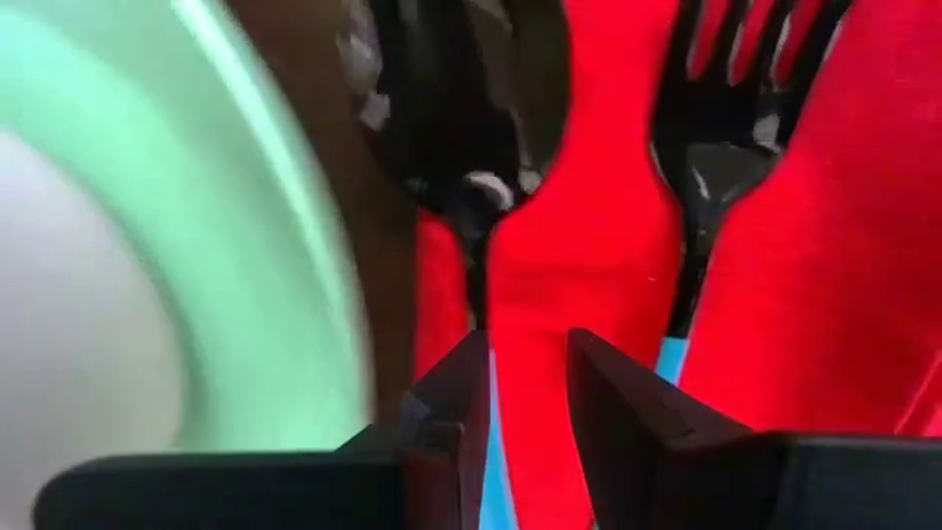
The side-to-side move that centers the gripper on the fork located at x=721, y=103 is 3.6 cm right.
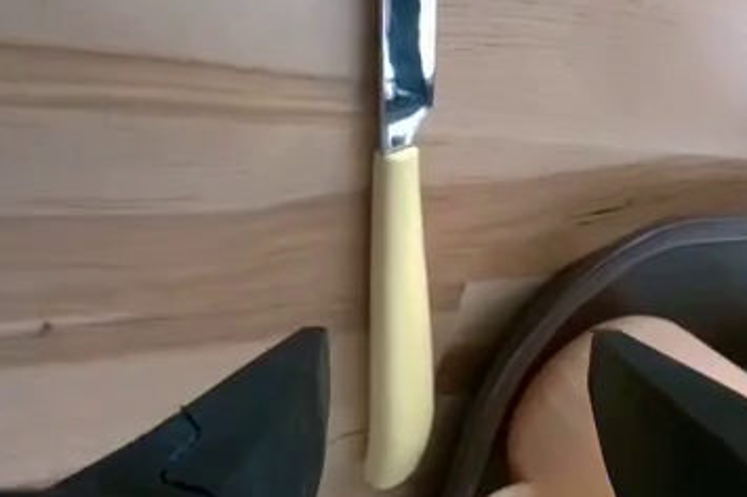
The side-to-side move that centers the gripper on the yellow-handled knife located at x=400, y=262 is 1.2 cm left.
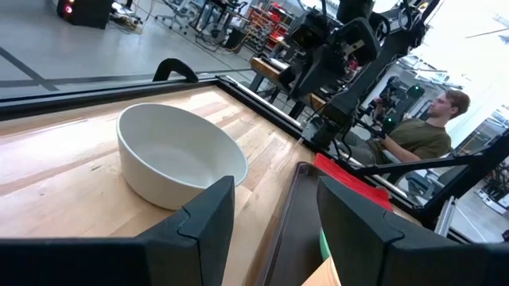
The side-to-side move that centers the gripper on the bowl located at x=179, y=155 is 12.8 cm left.
